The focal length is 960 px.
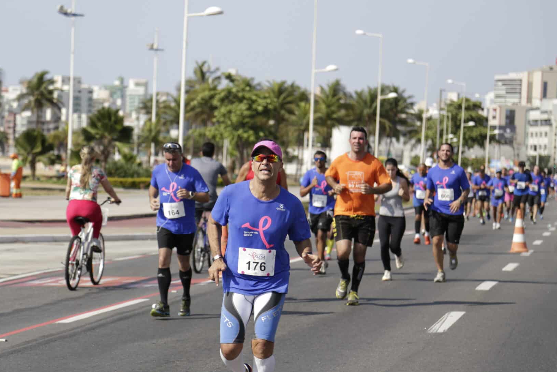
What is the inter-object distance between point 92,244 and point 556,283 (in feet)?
23.1

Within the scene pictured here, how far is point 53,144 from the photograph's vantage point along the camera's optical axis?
53.3 m

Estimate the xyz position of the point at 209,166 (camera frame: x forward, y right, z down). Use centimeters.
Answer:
(1295, -93, -27)

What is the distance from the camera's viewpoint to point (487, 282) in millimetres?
14551

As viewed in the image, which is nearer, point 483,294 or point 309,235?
point 309,235

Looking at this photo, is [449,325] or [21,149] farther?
[21,149]

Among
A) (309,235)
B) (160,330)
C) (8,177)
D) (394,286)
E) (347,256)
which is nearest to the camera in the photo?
(309,235)

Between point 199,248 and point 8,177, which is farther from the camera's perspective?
point 8,177

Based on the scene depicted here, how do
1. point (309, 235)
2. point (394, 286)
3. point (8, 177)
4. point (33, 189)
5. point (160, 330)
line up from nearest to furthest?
point (309, 235) < point (160, 330) < point (394, 286) < point (8, 177) < point (33, 189)

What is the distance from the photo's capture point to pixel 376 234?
28.2 metres

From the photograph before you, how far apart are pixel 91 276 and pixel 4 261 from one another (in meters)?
4.12

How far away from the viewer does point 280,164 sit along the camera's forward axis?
5949mm

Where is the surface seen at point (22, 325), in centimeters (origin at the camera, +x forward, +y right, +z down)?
(971, -261, 142)

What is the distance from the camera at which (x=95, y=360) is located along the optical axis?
7.87 meters

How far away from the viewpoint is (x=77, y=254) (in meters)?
12.3

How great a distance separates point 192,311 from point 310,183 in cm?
417

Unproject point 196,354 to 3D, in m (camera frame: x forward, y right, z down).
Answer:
(8.19, -0.70, 1.44)

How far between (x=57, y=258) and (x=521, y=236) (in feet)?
32.4

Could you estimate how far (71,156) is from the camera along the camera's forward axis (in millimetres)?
49660

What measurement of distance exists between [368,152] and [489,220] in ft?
78.5

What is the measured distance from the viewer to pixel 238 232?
235 inches

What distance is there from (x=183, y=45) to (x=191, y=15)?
39.7 inches

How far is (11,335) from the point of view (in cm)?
908
